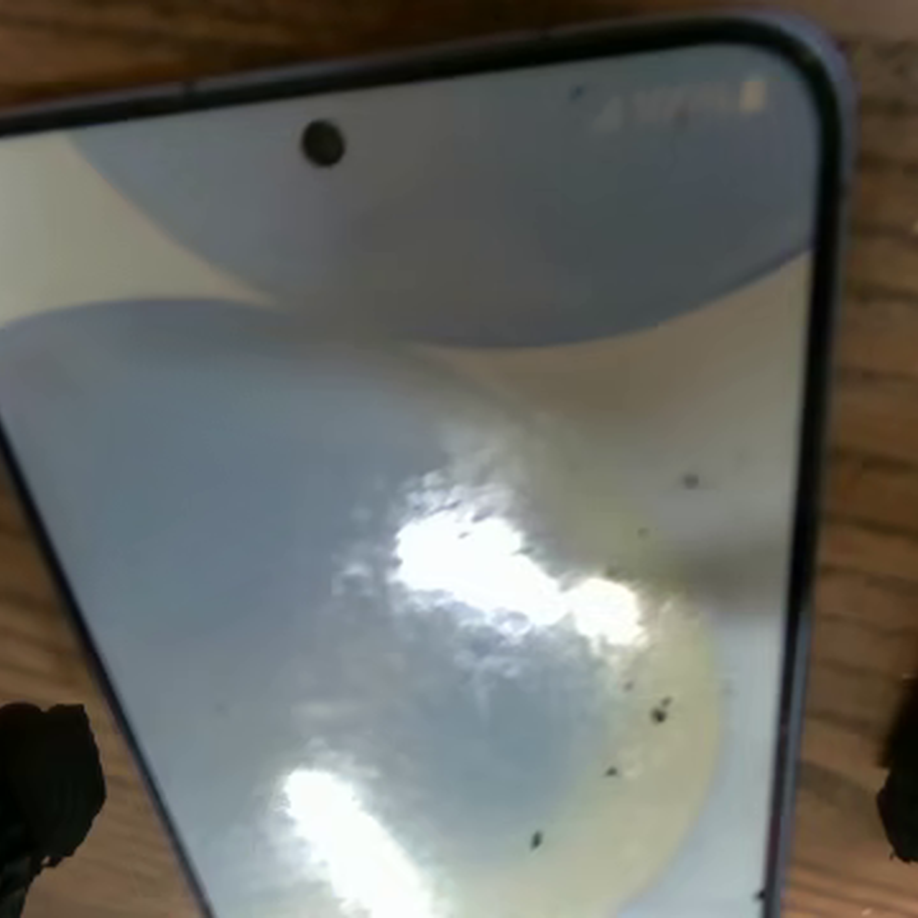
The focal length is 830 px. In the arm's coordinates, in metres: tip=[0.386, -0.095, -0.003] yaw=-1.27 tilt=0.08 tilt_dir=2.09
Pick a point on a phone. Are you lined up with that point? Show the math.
Phone: at (388, 309)
Spot straight below the gripper: (450, 728)
Gap right in the image ≈ -0.006 m
Gap up in the image ≈ 0.051 m
Image right, in the arm's axes = (cos(yaw), sin(yaw)) = (cos(-1.27), sin(-1.27)) = (0.296, -0.955)
Image up, in the arm's axes = (-sin(yaw), cos(yaw)) = (0.955, 0.296)
Move = gap right * image right + gap up * image up = -0.006 * (0.296, -0.955) + 0.051 * (0.955, 0.296) = (0.047, 0.021) m
Target = tip + move = (0.386, -0.095) + (0.047, 0.021) = (0.433, -0.074) m
Distance to move = sqrt(0.047^2 + 0.021^2) = 0.051 m
Lined up (within 0.02 m)? 0.051 >= 0.02, so no
